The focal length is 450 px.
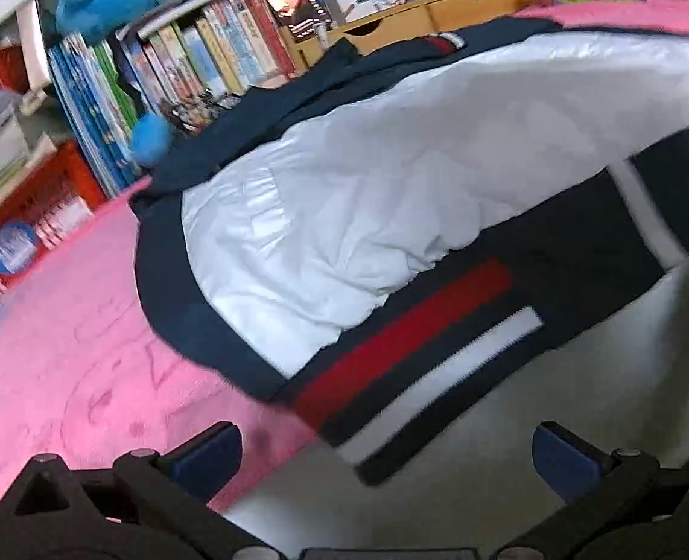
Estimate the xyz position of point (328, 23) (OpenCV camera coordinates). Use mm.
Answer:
(-36, -428, 669)

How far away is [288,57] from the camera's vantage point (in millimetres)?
661

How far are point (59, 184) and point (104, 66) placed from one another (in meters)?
0.19

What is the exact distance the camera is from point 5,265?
0.58 meters

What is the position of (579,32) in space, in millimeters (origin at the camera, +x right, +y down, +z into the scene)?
(211, -240, 336)

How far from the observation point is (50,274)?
50.7cm

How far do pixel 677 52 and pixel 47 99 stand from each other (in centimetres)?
77.2

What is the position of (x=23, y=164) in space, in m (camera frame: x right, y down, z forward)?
(-0.449, -0.169, 0.496)

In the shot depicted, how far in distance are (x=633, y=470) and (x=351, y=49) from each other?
0.64m

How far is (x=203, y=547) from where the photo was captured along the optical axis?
6.1 centimetres

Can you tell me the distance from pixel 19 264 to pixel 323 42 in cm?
59.9

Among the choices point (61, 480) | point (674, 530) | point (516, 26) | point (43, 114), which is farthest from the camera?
point (43, 114)

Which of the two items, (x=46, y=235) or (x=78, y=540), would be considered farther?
(x=46, y=235)

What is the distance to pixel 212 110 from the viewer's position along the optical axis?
26.67 inches

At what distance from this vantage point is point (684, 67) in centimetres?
20.4

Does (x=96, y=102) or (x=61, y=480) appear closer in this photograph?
(x=61, y=480)

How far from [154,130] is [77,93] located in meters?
0.15

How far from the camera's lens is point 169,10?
58.9 centimetres

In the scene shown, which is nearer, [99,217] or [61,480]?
[61,480]

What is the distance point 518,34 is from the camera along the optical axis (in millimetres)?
416

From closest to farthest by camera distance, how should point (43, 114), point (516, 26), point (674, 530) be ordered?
point (674, 530) < point (516, 26) < point (43, 114)

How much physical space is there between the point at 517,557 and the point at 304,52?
0.73m

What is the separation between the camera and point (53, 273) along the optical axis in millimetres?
494
